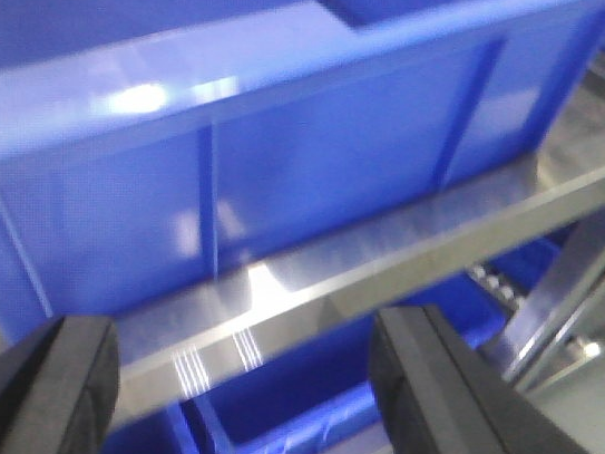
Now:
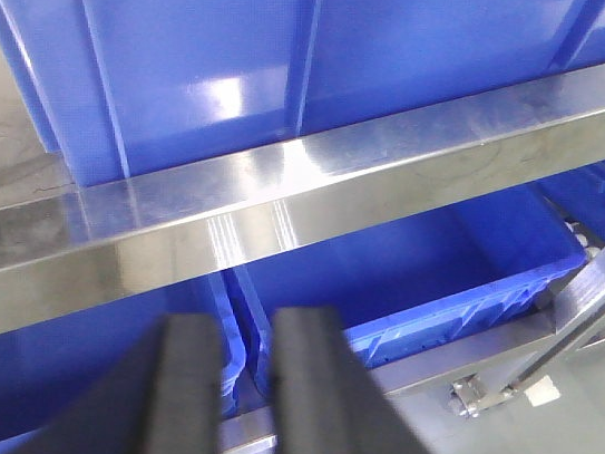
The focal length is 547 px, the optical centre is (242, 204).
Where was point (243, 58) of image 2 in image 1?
[156, 221]
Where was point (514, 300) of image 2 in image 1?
hidden
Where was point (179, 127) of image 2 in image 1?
[104, 282]
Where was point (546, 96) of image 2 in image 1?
[427, 220]
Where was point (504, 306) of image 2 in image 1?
hidden
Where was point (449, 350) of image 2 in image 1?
hidden
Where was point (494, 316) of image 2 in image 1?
hidden
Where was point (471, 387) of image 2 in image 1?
hidden
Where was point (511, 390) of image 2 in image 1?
hidden
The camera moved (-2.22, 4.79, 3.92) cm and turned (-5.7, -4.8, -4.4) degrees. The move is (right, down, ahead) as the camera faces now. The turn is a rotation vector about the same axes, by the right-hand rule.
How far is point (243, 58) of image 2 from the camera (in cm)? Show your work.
In image 1: (156, 221)
Lens distortion: small
Without the rotation = (156, 221) rotated by (5.7, 4.8, 4.4) degrees = (203, 162)
Parallax in y = 162 - 58 = 104 px
Pixels from centre = 162 - 204 = -42 px
Depth = (focal length · move down - pixels from centre · move ahead) / parallax = (547 · 4.79 - (-42) · 3.92) / 104 = (2620.13 - (-164.64)) / 104 = 2784.77 / 104 = 26.8 cm
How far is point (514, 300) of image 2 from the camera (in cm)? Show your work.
In image 1: hidden, so can't triangulate
Depth by eye ≈ 71.3 cm
